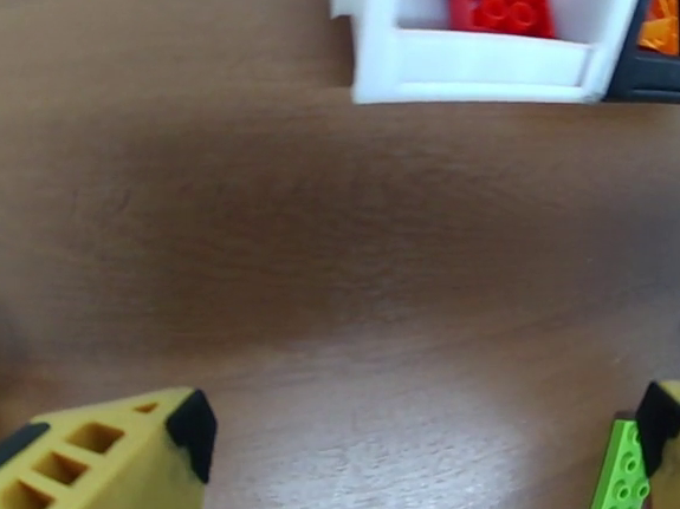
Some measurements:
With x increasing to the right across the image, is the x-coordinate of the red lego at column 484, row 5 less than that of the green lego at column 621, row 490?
Yes
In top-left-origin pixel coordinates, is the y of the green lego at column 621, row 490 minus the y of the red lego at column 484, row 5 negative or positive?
Positive
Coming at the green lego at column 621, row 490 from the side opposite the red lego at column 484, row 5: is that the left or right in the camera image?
Right
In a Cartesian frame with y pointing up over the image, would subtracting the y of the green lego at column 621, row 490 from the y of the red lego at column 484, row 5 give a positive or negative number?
Positive
